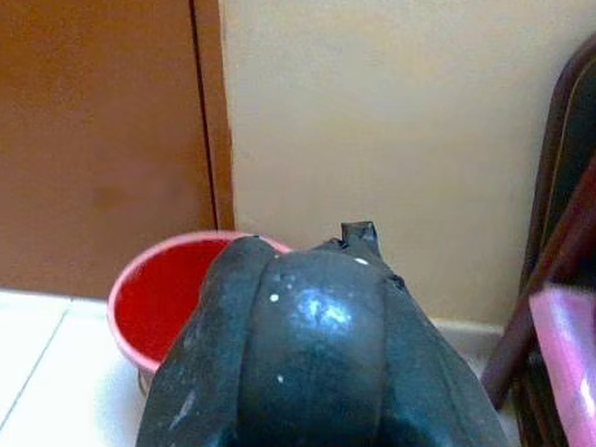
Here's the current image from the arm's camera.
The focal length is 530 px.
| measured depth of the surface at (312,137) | 75.2 cm. |
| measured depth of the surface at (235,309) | 6.6 cm. |
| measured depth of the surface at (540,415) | 77.8 cm. |
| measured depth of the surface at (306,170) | 79.0 cm. |
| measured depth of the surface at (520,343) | 78.0 cm. |
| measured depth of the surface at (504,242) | 82.4 cm. |
